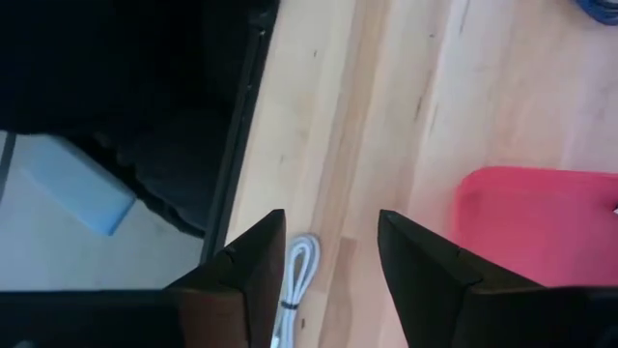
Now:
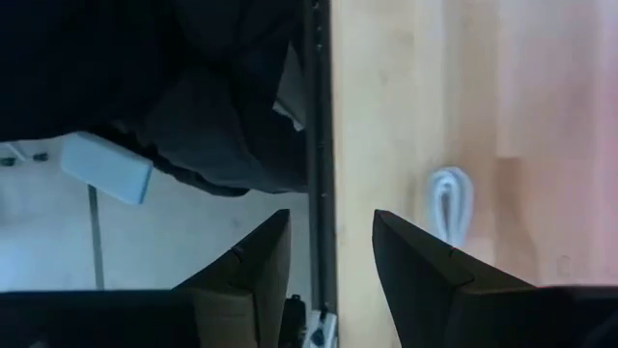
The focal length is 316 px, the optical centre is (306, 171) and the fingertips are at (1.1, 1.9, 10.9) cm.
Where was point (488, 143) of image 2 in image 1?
[338, 225]
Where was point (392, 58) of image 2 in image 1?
[291, 145]
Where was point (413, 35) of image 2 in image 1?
[309, 132]
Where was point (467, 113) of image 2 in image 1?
[330, 201]
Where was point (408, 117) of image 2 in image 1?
[291, 192]
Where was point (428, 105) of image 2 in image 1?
[306, 188]
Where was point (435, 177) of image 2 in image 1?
[296, 241]
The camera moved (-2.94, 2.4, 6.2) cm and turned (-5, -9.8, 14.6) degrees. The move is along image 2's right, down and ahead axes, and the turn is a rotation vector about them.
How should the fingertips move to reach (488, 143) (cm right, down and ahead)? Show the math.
In image 1: (338, 225)
Lens distortion: small
With the camera's turn undone = (338, 225) rotated by (5, 9.8, -14.6) degrees = (403, 182)
Shift in x = 403 - 488 = -85 px
Pixels from centre = 403 - 306 = 97 px
Depth = (focal length * move right - pixels from centre * move ahead) / shift = (316 * (-2.94) - 97 * 6.2) / (-85) = (-929.04 - 601.4) / (-85) = -1530.44 / (-85) = 18.0 cm
Right of the camera = (x - centre x) * depth / focal length = (488 - 306) * 18.0 / 316 = 10.4 cm
Down from the camera = (y - centre y) * depth / focal length = (143 - 171) * 18.0 / 316 = -1.6 cm
Offset = (right, down, depth) - fingertips = (10.4, -1.6, 18.0) - (1.1, 1.9, 10.9) = (9.3, -3.5, 7.1) cm
If I closed now, would that point be between the fingertips? no
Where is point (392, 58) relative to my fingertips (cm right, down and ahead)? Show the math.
In image 1: (291, 145)
Lens distortion: small
With the camera's turn undone = (291, 145) rotated by (5, 9.8, -14.6) degrees = (335, 115)
Shift in x = 335 - 392 = -57 px
Pixels from centre = 335 - 306 = 29 px
Depth = (focal length * move right - pixels from centre * move ahead) / shift = (316 * (-2.94) - 29 * 6.2) / (-57) = (-929.04 - 179.8) / (-57) = -1108.84 / (-57) = 19.5 cm
Right of the camera = (x - centre x) * depth / focal length = (392 - 306) * 19.5 / 316 = 5.3 cm
Down from the camera = (y - centre y) * depth / focal length = (58 - 171) * 19.5 / 316 = -7.0 cm
Offset = (right, down, depth) - fingertips = (5.3, -7.0, 19.5) - (1.1, 1.9, 10.9) = (4.2, -8.9, 8.6) cm
If I closed now, would that point be between the fingertips? no
